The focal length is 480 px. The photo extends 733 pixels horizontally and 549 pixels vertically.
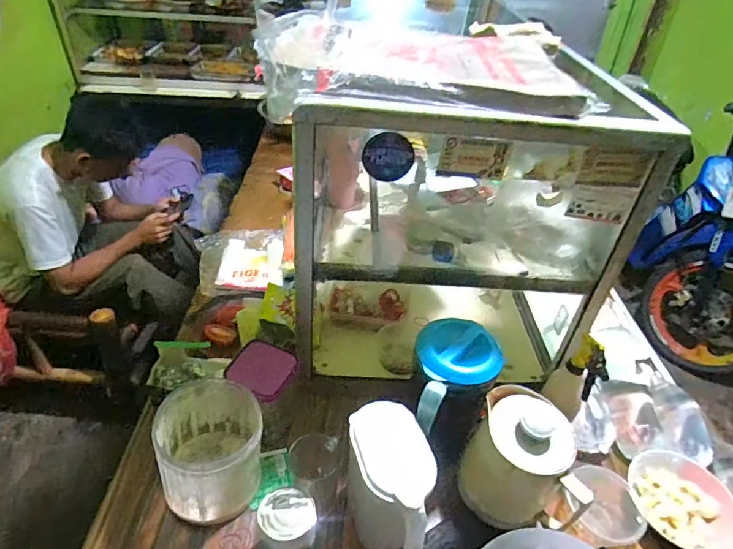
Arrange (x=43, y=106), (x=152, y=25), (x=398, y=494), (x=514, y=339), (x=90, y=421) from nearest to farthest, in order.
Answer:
(x=398, y=494)
(x=514, y=339)
(x=90, y=421)
(x=43, y=106)
(x=152, y=25)

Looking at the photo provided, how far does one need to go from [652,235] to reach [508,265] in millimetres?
1687

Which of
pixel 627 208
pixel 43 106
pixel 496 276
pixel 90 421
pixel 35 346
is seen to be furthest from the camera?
pixel 43 106

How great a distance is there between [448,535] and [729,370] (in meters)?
1.885

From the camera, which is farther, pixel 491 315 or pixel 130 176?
pixel 130 176

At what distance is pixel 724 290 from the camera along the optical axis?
187.1 cm

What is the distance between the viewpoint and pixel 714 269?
72.97 inches

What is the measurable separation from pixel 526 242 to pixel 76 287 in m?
1.385

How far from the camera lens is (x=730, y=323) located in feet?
6.258

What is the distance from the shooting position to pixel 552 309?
97.3 centimetres

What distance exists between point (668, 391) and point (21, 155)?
1.675m

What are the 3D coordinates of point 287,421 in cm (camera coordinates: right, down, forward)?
(-12.9, 24.1, 78.3)

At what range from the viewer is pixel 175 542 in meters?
0.680

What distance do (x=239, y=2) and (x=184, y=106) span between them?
465mm

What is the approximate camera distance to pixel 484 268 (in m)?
0.739

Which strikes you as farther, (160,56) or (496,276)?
(160,56)

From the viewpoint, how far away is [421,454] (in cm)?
62.5

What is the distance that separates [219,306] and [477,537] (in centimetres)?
65.1

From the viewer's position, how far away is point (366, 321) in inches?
38.12

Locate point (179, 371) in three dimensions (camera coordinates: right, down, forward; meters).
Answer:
(-0.329, 0.170, 0.838)

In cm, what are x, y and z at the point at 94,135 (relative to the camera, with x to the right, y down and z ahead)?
(-98.2, -50.1, 172.6)

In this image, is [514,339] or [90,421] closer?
[514,339]

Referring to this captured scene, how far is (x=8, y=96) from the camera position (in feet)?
5.879
